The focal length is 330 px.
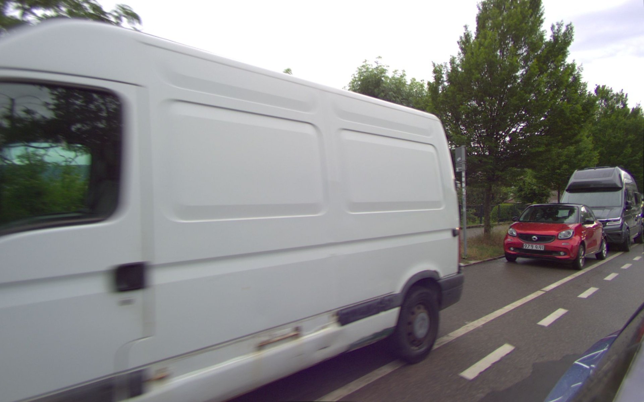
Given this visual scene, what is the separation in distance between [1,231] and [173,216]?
0.66 m

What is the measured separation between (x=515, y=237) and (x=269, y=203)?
8.49 meters

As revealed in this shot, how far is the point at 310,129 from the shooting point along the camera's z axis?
246cm

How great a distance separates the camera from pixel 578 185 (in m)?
12.7

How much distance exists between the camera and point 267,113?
2262 millimetres

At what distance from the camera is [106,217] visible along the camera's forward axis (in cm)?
155

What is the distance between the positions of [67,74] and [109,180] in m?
0.51

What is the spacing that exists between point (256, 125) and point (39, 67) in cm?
110

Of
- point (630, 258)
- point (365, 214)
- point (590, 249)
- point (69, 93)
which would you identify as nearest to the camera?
point (69, 93)

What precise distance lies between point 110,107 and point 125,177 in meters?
0.34

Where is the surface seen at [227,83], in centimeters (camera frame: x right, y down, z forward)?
(-56, -68, 207)

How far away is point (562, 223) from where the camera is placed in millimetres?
8059

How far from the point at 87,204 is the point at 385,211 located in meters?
2.12

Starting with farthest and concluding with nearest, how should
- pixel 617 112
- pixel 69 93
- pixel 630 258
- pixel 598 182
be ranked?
pixel 617 112 > pixel 598 182 > pixel 630 258 > pixel 69 93

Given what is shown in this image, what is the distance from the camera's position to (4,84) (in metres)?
1.47

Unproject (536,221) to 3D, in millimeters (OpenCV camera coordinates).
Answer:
(5573, 599, 8478)

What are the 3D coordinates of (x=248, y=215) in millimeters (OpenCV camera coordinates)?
(-420, 108, 2026)

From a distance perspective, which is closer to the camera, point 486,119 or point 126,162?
point 126,162

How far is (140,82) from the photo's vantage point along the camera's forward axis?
5.74 ft

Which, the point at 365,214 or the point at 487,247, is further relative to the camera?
the point at 487,247

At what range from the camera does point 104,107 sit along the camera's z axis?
163cm

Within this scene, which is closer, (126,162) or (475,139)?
(126,162)

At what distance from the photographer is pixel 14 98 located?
1.47 m
